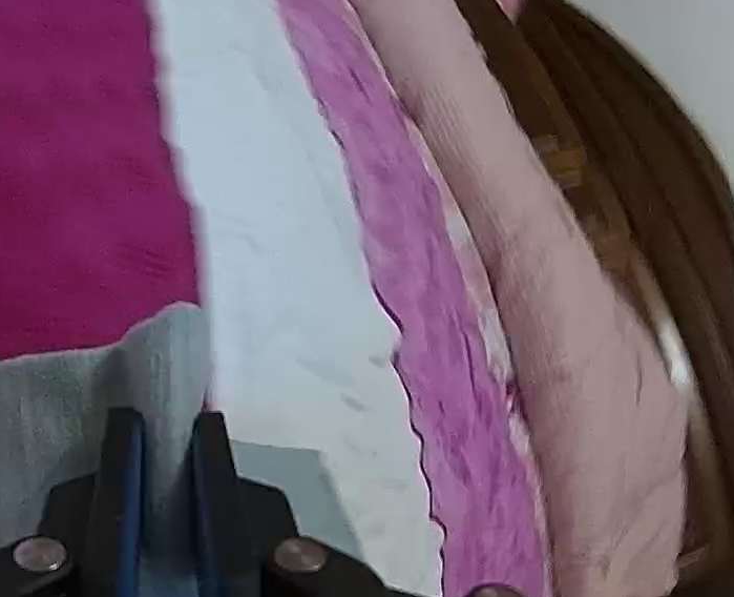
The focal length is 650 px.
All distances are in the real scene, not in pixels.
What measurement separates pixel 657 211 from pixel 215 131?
1.332m

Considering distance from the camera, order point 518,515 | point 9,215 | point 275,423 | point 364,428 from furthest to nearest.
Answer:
point 518,515 → point 364,428 → point 275,423 → point 9,215

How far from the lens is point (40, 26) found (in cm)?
30.8

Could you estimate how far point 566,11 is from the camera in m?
1.742

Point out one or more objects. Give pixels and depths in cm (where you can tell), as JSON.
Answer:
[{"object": "pants", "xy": [69, 396]}, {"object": "dark wooden headboard", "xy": [698, 217], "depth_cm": 142.8}, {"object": "pink pillow", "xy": [530, 197], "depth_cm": 112.2}]

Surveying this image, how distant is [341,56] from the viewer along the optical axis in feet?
3.056

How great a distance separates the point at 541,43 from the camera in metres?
1.740

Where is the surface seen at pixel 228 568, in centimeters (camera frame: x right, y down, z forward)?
(-1.6, 3.5, 7.7)

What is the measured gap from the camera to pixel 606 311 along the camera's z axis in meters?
1.076

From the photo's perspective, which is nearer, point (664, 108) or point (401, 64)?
point (401, 64)

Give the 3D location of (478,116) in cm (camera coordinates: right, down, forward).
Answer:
(22.6, -33.6, 119.4)

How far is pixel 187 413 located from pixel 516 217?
1029mm

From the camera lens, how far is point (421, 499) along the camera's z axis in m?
0.547

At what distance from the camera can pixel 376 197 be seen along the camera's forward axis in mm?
749

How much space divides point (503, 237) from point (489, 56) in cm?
90.7

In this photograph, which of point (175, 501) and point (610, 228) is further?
point (610, 228)

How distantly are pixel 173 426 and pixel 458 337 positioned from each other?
29.15 inches

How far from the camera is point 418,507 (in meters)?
0.534
